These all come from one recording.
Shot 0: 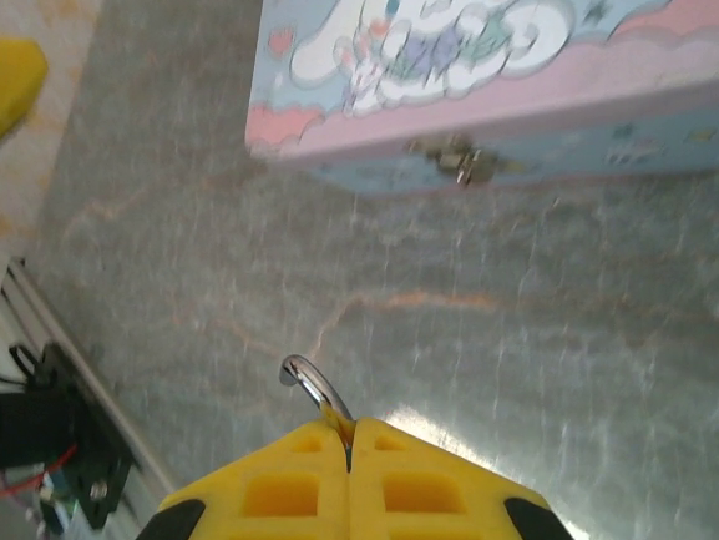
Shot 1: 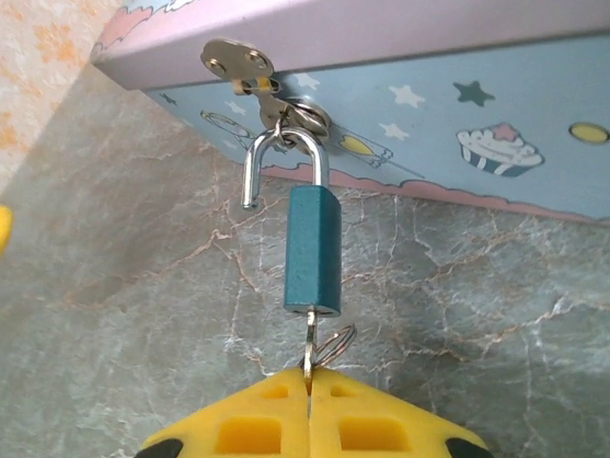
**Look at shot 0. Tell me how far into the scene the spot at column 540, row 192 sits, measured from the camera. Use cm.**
Approx. 19.5 centimeters

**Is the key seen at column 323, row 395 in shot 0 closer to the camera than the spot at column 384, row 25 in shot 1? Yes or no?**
No

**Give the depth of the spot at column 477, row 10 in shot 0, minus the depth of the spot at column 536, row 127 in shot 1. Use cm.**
6.3 centimeters

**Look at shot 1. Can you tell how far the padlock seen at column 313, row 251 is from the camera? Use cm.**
Approx. 8.6 centimeters

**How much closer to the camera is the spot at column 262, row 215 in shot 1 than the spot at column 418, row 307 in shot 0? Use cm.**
5.1 centimeters

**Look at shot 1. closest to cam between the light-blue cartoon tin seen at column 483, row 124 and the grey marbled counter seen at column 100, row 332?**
The light-blue cartoon tin

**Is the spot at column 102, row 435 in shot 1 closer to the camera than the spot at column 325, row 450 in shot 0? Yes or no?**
No

